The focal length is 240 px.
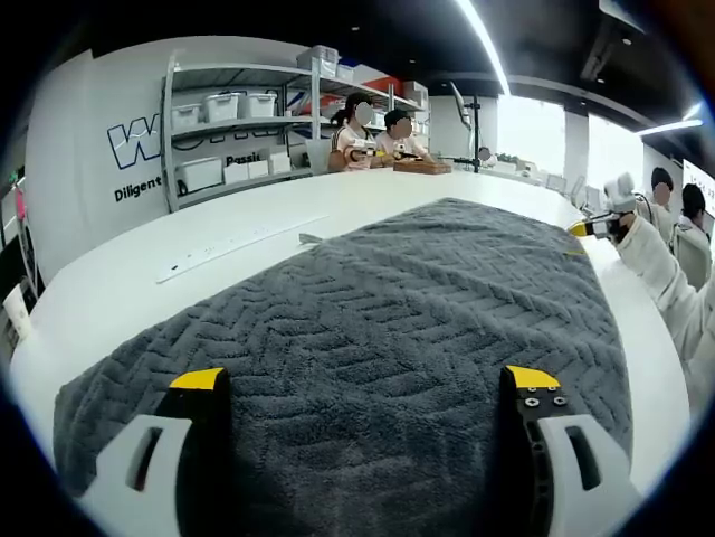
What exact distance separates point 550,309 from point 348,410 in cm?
16.9

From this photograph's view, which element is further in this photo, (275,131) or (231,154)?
(275,131)

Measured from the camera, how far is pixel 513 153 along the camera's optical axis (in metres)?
4.218

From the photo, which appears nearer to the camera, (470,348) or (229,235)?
(470,348)

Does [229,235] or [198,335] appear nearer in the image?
[198,335]

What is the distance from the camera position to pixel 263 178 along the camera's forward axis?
2.049m

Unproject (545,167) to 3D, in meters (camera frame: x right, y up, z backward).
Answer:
(4.195, 2.296, -3.785)

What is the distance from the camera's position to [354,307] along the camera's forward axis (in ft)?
0.532

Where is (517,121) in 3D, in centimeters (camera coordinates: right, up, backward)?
(365.9, 343.4, -381.7)

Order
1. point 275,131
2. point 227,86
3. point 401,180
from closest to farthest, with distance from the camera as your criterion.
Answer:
point 401,180, point 227,86, point 275,131

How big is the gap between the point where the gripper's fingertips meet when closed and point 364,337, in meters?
0.016

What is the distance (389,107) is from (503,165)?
1.920 metres

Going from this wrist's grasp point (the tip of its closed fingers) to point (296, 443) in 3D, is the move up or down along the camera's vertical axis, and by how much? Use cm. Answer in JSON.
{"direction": "down", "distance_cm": 2.3}

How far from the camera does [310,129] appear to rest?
271.9 cm

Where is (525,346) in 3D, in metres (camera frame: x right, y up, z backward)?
(0.103, -0.049, -0.117)

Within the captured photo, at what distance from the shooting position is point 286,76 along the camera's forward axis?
180.1 centimetres

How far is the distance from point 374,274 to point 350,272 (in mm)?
22

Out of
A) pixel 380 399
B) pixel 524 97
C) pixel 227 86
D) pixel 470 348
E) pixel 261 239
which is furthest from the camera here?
pixel 524 97

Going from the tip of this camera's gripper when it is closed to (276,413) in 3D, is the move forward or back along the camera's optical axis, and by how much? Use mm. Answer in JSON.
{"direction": "back", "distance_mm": 36}

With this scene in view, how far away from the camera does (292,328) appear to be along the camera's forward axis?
0.467ft

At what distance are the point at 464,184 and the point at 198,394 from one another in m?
0.988

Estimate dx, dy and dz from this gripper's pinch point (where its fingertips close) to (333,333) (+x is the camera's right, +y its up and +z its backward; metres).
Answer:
(-0.014, 0.011, -0.014)

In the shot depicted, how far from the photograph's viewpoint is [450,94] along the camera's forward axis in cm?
442.8

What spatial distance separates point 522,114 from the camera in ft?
12.023

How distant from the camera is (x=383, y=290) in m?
0.179

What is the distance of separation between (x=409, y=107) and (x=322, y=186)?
13.796 ft

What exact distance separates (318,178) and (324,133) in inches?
96.94
